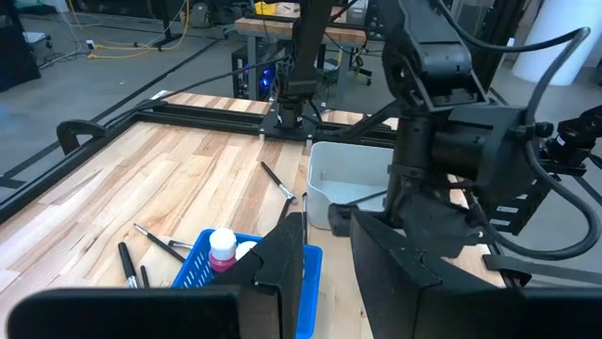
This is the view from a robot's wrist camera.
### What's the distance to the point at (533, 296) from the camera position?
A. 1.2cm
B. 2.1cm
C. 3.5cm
C. 3.5cm

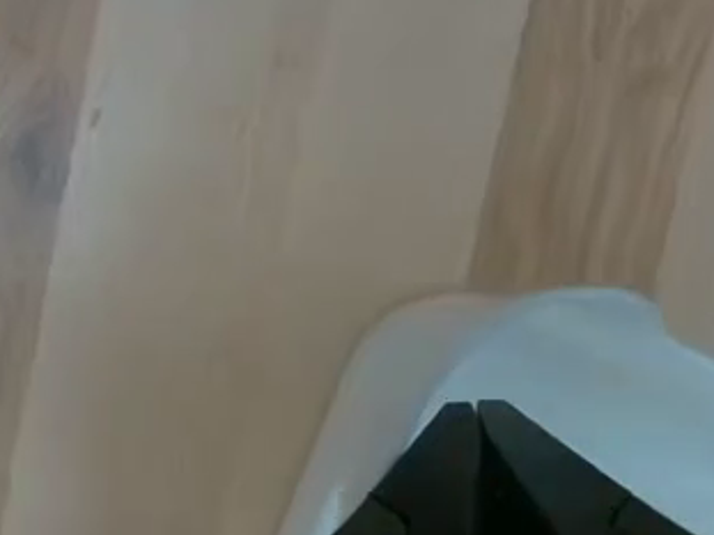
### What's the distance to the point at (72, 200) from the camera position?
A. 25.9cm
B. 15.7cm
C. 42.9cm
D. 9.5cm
B. 15.7cm

